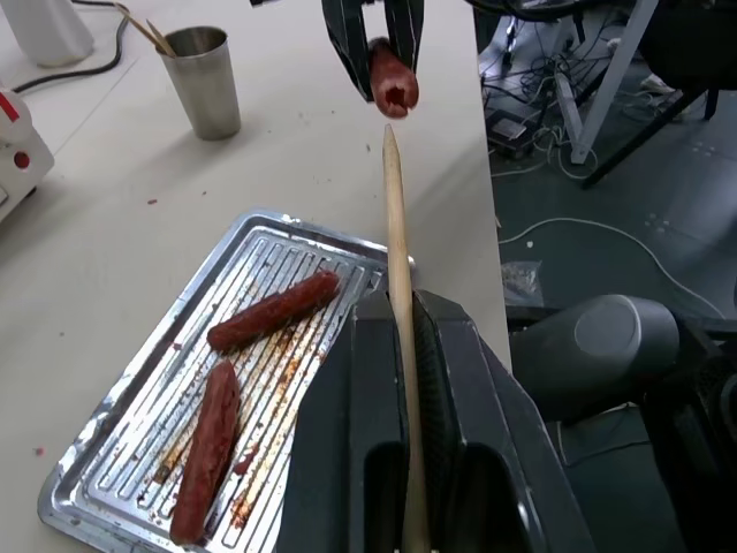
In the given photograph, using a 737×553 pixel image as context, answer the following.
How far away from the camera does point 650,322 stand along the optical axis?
393 millimetres

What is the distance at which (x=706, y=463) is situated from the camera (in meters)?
0.315

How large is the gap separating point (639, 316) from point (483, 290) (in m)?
0.175

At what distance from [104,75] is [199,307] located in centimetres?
40.9

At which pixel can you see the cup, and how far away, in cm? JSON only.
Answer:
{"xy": [199, 80], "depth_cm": 38.8}

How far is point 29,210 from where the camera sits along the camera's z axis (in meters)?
0.384

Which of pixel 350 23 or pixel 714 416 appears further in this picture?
pixel 714 416

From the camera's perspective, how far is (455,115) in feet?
1.519

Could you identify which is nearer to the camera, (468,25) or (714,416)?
(714,416)

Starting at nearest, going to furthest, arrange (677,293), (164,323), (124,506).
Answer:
(124,506), (164,323), (677,293)

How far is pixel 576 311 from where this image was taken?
0.440 meters

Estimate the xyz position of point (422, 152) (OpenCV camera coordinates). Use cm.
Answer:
(5.2, -11.7, 42.4)

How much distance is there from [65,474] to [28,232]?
228mm

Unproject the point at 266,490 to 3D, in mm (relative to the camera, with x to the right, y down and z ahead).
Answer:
(-50, 107, 227)

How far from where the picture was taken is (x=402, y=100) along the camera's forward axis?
0.186m

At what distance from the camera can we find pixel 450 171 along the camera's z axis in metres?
0.405

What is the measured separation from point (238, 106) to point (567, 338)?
413mm

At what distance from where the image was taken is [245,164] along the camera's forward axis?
16.65 inches
